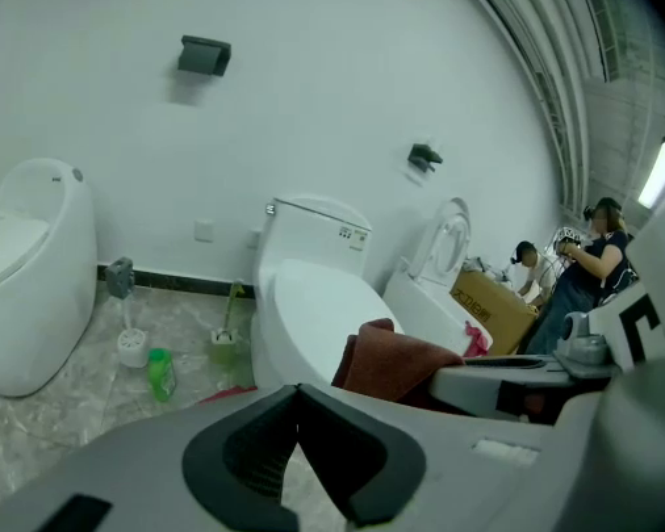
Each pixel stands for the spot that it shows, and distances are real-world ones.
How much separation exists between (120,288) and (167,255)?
0.503 meters

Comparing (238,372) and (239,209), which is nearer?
(238,372)

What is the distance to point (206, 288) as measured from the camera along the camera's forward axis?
909mm

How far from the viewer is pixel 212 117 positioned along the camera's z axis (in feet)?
1.973

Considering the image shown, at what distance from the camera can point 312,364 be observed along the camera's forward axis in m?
0.291

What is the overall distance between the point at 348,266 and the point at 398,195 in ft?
2.119

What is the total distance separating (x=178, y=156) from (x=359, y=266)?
86.3 cm

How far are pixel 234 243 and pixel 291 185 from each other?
1.262 feet

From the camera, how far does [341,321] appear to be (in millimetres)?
427

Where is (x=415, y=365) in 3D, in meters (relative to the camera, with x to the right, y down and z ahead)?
(0.064, 0.072, 0.134)

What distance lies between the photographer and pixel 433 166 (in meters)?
1.113

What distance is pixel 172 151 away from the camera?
0.587 m

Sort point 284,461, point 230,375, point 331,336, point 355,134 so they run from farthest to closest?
point 355,134, point 230,375, point 331,336, point 284,461

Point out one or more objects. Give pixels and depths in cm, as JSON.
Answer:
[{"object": "toilet brush", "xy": [129, 342], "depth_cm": 41.2}, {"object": "green bottle", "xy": [158, 373], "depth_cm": 34.9}]

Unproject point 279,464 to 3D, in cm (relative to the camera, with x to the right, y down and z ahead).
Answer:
(-2.3, 10.3, 7.2)

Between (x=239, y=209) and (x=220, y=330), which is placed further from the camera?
(x=239, y=209)

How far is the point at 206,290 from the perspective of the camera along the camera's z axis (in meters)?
0.916

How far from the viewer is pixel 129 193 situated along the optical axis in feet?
1.838
